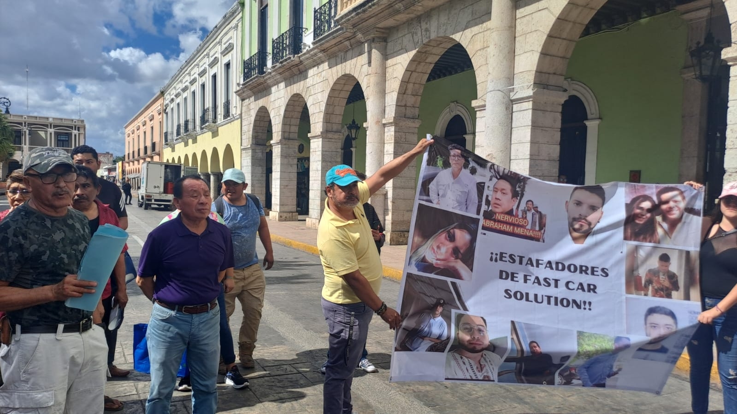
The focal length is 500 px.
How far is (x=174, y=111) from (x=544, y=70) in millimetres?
38850

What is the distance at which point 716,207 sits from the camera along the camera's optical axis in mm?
3449

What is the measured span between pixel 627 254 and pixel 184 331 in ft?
9.63

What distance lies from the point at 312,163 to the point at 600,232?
1381cm

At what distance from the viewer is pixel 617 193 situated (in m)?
3.61

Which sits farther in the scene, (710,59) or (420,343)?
(710,59)

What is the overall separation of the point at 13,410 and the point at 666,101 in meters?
11.0

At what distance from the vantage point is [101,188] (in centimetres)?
437

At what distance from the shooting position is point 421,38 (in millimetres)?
11297

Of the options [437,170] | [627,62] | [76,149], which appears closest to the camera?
[437,170]

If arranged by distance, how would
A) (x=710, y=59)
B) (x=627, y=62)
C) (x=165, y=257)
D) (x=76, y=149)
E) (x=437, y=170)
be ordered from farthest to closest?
(x=627, y=62), (x=710, y=59), (x=76, y=149), (x=437, y=170), (x=165, y=257)

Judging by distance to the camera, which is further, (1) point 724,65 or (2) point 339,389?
(1) point 724,65

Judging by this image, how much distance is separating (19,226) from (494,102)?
25.6 ft

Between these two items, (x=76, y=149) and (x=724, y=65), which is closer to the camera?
(x=76, y=149)

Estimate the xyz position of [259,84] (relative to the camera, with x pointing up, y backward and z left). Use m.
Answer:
(5.12, -21.11, 4.56)

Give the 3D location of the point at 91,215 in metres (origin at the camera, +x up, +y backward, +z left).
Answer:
(-0.06, -3.72, 2.04)

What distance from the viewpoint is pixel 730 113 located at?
18.3ft

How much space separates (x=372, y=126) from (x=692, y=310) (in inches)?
400

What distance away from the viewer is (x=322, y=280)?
8.94 metres

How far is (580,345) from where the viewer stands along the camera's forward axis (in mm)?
3348

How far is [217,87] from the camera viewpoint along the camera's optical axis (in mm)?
28875

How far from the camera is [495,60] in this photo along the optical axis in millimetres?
8797

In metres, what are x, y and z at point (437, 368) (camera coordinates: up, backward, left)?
(-1.04, -3.24, -0.44)
